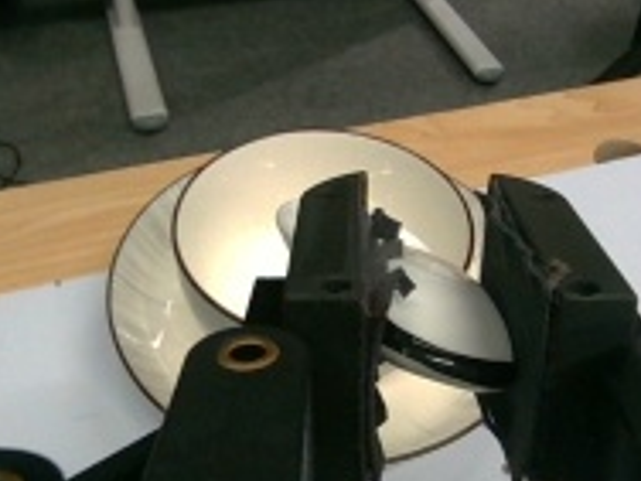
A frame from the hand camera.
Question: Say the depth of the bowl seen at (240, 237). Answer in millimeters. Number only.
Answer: 313

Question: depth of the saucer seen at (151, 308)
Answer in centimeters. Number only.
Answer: 31.2

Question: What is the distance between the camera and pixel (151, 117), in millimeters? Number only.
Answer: 1418

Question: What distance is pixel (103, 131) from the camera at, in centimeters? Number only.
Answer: 143.1

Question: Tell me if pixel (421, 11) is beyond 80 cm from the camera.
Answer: yep

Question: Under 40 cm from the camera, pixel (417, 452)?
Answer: yep

